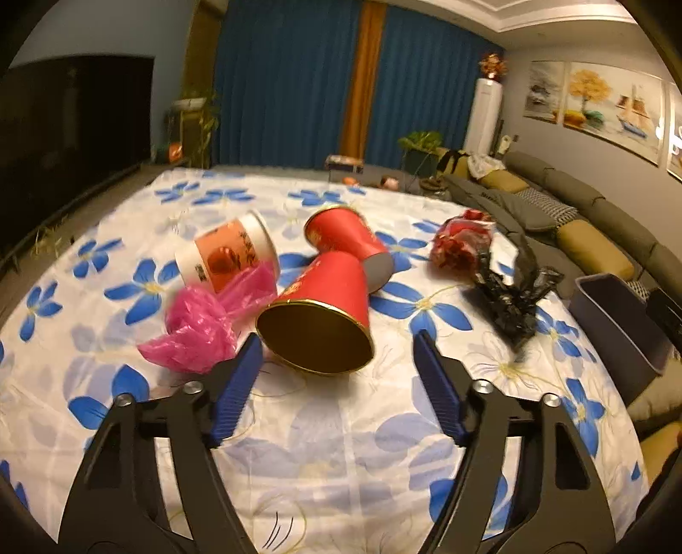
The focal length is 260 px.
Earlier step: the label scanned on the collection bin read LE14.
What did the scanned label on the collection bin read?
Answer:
LE14
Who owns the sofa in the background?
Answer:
Can't tell from the photo
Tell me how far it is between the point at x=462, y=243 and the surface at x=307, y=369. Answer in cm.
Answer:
Roughly 23.3 cm
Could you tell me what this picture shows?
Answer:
A gripper is over a flower-patterned tablecloth with paper cups and crumpled plastic bags on it, in a living room with a long sofa and blue curtains.
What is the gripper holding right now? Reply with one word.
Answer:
Nothing
